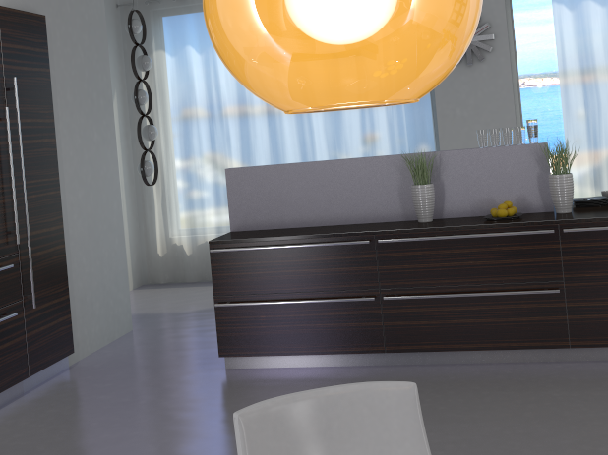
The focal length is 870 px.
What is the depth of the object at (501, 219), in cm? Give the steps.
Endpoints: (484, 218), (521, 218)
Physical size ≈ 23.0 cm
Size in pixels = 521 − 484 = 37 px
Distance = focal length × physical size / size in pixels = 870 × 23.0 / 37 = 540.8 cm
